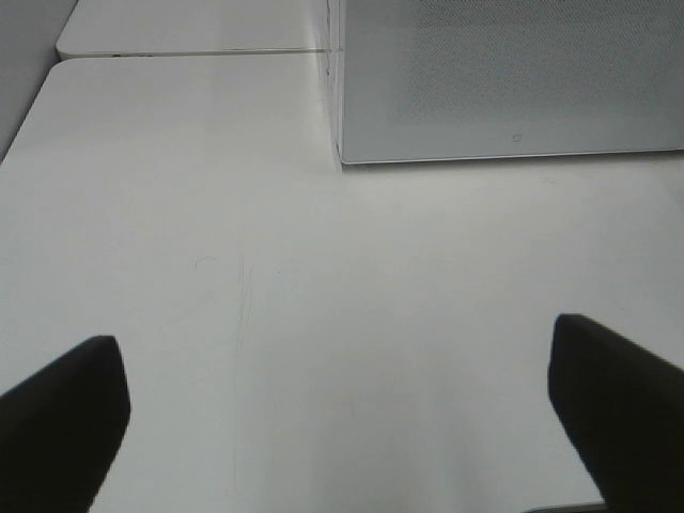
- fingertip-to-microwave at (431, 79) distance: 40 cm.
